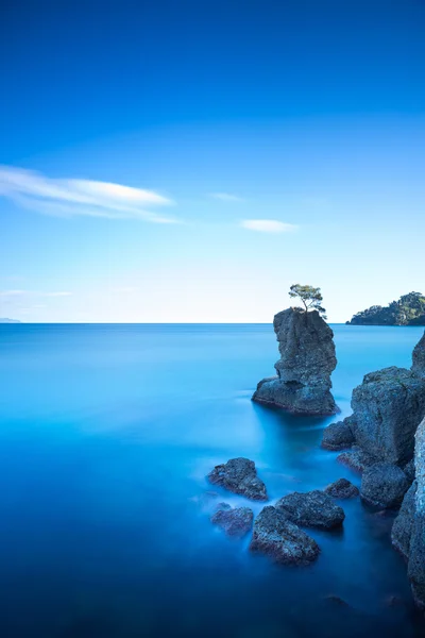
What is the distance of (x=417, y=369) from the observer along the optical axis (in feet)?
72.0

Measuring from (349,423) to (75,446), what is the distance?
638 inches

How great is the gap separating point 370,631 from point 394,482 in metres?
6.39

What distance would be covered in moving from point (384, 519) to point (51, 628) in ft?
37.4

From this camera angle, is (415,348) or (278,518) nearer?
(278,518)

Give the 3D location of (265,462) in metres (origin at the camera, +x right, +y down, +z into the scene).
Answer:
(2.85, 7.76, 21.72)

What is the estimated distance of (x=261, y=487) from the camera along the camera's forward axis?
55.3 ft

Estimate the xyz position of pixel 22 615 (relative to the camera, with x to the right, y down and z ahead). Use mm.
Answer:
(-5162, 8054, 10891)

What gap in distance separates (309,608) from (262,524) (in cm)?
269

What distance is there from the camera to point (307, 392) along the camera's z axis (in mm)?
30234

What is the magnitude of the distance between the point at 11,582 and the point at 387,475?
44.5ft

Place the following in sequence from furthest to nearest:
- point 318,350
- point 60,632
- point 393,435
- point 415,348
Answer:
point 318,350 → point 415,348 → point 393,435 → point 60,632

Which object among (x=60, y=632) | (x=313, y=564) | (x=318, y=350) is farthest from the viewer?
(x=318, y=350)

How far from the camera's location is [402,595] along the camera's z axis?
11.1 m

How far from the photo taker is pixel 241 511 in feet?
48.4

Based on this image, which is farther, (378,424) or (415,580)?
(378,424)

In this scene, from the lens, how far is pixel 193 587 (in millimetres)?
11875

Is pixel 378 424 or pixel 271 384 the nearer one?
pixel 378 424

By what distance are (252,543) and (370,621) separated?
3894 mm

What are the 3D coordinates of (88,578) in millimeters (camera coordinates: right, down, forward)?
(-3794, 7963, 12266)

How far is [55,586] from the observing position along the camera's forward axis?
11938 millimetres

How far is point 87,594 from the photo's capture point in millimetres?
11609

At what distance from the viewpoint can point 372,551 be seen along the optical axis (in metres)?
13.1
